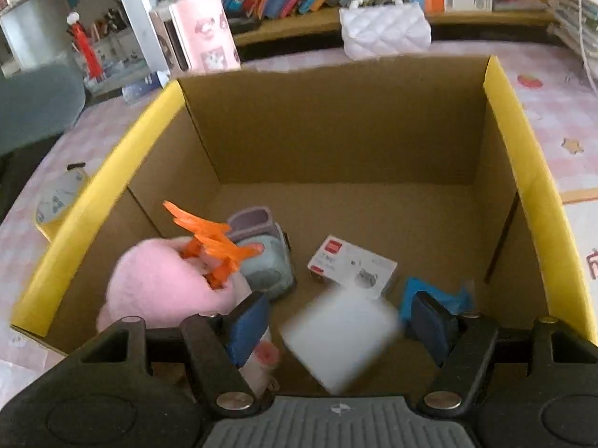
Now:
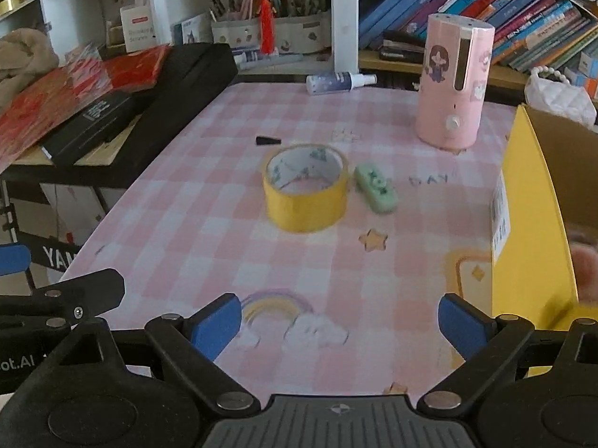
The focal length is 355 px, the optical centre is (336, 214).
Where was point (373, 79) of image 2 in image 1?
hidden
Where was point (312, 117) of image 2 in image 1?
[117, 130]
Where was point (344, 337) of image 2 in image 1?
hidden
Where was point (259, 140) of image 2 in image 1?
[69, 168]
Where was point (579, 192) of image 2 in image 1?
[299, 148]
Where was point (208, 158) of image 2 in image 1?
[39, 194]
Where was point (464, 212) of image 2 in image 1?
hidden
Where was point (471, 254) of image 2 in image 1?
hidden
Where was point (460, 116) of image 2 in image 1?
hidden
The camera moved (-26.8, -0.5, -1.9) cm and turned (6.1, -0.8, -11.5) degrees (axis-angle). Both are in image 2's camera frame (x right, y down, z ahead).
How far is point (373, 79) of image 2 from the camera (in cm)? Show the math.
Same point in image 1: hidden, so can't triangulate
Estimated depth ≈ 57.2 cm
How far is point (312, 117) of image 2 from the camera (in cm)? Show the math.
Same point in image 1: (117, 130)
Lens distortion: too large to triangulate
Estimated depth ≈ 49.5 cm
